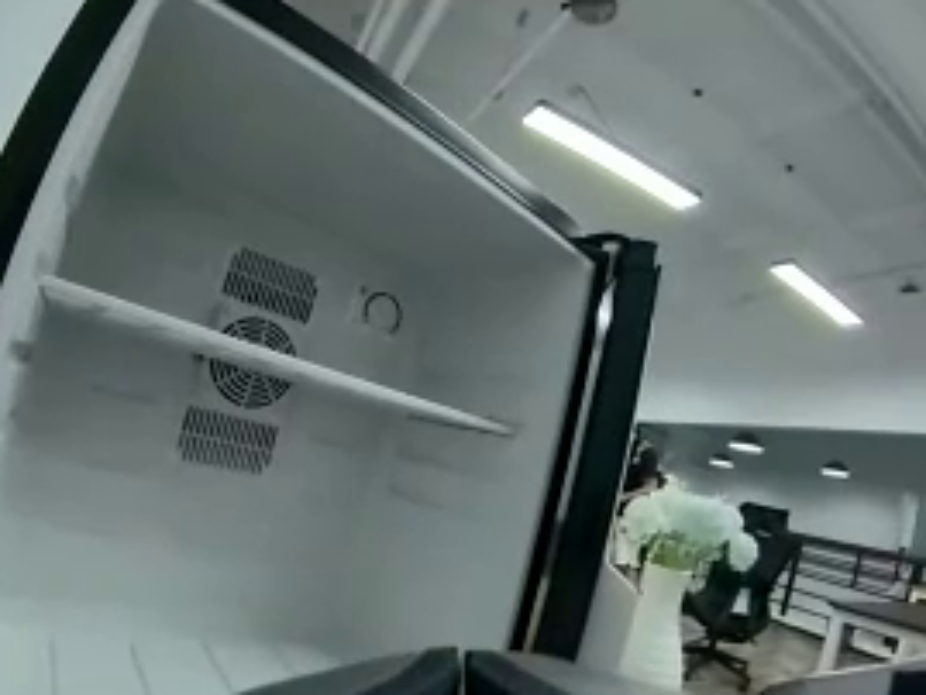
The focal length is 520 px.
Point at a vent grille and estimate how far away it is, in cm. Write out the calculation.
Location: (266, 283)
Opposite edges: (228, 268), (315, 300)
Apparent size = sqrt((315 - 228)^2 + (300 - 268)^2) = 93 px
True size ≈ 8.7 cm
Depth = focal length * true size / apparent size = 520 * 8.7 / 93 = 48.6 cm
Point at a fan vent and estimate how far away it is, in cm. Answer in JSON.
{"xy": [242, 387], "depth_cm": 44.9}
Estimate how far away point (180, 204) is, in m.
0.399
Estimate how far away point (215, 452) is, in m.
0.440
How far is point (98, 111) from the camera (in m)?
0.197
